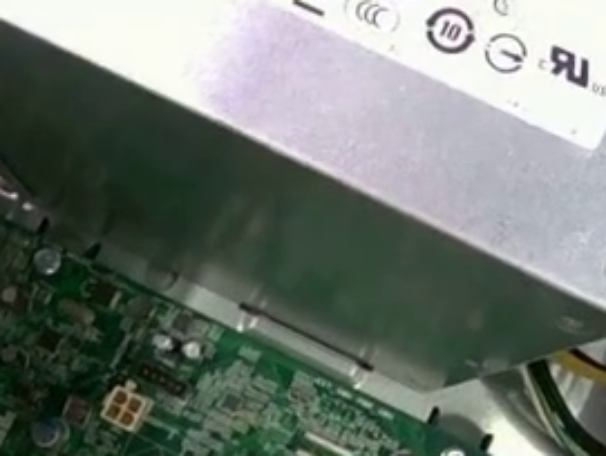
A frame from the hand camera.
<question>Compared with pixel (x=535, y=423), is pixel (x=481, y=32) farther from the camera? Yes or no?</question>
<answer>No</answer>
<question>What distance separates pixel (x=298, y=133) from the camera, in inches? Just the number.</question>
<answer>4.9</answer>
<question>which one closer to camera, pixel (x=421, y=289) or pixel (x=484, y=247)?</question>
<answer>pixel (x=484, y=247)</answer>
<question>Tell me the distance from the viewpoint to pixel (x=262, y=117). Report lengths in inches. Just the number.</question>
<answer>4.9</answer>
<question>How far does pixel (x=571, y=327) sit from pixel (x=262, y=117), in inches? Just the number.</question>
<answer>2.2</answer>
